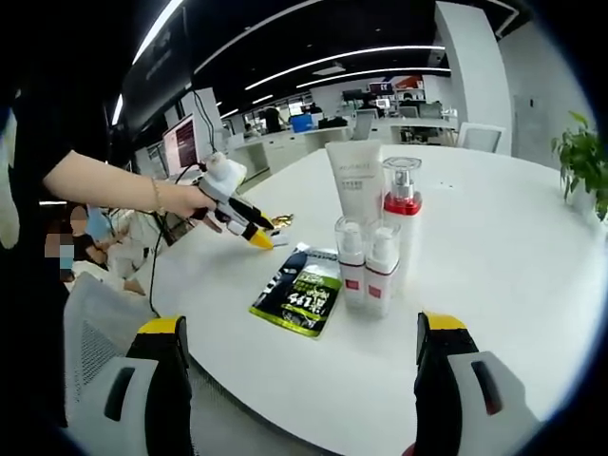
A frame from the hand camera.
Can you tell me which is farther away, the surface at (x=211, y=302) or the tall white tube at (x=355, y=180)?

the surface at (x=211, y=302)

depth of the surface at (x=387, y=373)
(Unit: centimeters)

roughly 15.3 cm

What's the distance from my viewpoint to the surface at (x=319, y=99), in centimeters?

roughly 516.2 cm

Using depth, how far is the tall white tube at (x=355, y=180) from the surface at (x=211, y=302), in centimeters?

roughly 29.3 cm

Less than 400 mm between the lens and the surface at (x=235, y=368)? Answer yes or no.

yes

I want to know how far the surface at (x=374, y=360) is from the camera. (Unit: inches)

roughly 6.7 in

